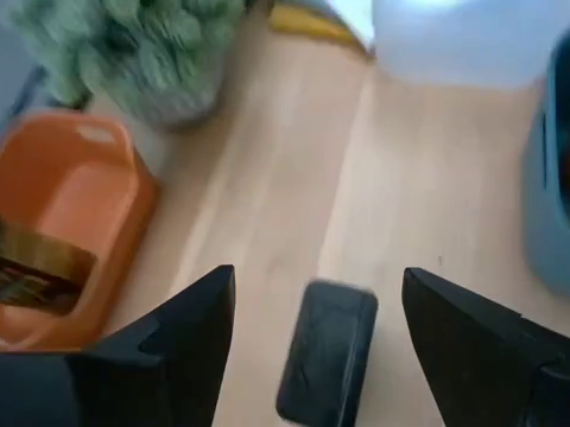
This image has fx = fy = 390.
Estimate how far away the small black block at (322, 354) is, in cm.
15.2
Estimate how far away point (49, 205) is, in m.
0.308
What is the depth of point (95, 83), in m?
0.231
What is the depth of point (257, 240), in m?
0.271
